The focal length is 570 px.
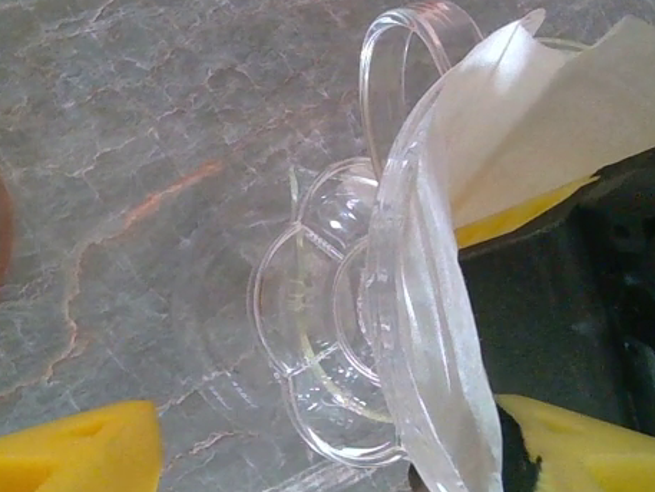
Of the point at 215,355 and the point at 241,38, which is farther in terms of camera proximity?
the point at 241,38

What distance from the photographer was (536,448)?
75 millimetres

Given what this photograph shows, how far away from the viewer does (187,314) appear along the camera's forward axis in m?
0.260

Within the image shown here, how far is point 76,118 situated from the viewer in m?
0.250

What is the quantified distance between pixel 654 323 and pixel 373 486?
0.221m

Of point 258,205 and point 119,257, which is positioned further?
point 258,205

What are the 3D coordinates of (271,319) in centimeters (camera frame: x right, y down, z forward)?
(-2.7, 3.5, 27.7)

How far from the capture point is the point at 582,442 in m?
0.076

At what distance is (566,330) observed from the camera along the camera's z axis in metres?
0.104

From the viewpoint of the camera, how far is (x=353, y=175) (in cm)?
30.5

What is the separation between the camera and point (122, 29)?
263mm

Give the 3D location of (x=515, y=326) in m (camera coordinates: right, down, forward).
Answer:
(0.037, 0.016, 0.114)

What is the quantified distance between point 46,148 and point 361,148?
0.159m

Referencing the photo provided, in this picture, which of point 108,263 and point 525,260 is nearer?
point 525,260

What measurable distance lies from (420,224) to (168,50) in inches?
8.82

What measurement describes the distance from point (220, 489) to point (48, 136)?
0.175 m

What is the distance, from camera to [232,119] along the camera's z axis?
0.923ft

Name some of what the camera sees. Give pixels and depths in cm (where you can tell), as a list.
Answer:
- clear plastic dripper [427, 303]
- white coffee filter [563, 116]: 11.9 cm
